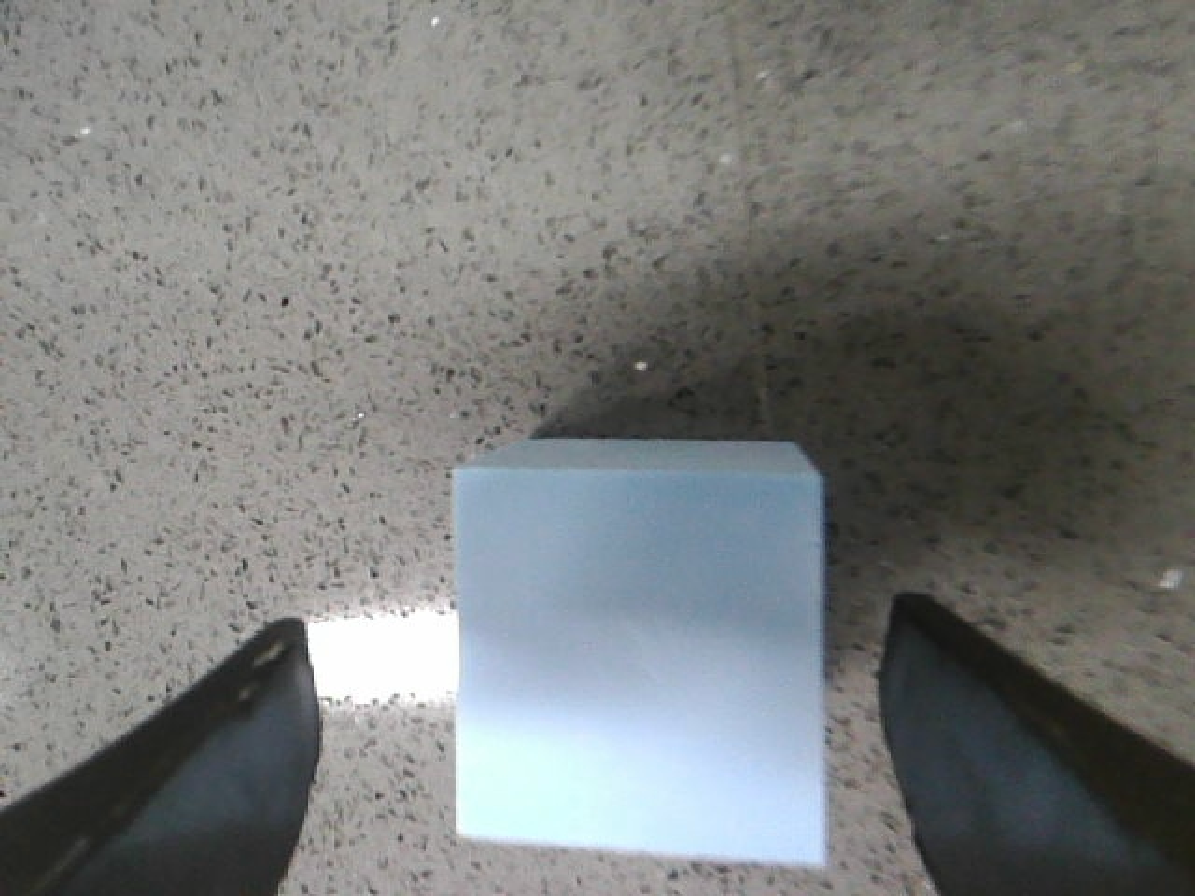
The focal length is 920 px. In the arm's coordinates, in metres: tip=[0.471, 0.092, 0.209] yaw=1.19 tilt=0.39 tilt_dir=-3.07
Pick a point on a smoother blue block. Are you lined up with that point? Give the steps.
Smoother blue block: pixel (641, 577)
Going straight down, the gripper lands at: (650, 621)
Offset right in the picture ≈ -0.002 m
Offset up in the picture ≈ 0.007 m
Picture right, in the arm's axes = (cos(yaw), sin(yaw)) = (cos(1.19), sin(1.19)) = (0.372, 0.928)
Picture up, in the arm's axes = (-sin(yaw), cos(yaw)) = (-0.928, 0.372)
Move = offset right × picture right + offset up × picture up = -0.002 × (0.372, 0.928) + 0.007 × (-0.928, 0.372) = (-0.007, 0.001) m
Goal = tip + move = (0.471, 0.092) + (-0.007, 0.001) = (0.464, 0.093) m
Length of the move = √((-0.007)² + 0.001²) = 0.007 m
Lined up (within 0.02 m)? 0.007 < 0.02, so yes
